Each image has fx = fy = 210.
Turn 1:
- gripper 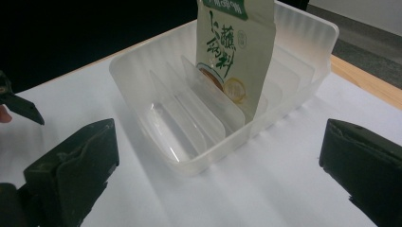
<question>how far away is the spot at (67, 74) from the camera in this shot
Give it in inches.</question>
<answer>14.8 in.</answer>
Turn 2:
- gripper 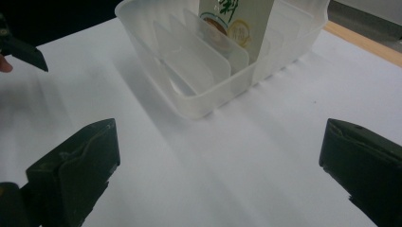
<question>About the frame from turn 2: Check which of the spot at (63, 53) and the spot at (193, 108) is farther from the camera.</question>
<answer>The spot at (63, 53).</answer>
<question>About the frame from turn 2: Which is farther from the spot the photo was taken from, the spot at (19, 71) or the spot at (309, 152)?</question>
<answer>The spot at (19, 71).</answer>
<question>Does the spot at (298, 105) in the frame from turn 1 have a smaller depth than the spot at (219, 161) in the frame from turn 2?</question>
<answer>No.</answer>
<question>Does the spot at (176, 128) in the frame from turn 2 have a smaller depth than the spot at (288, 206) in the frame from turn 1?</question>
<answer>No.</answer>
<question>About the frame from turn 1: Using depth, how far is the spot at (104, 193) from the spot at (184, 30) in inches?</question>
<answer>8.5 in.</answer>
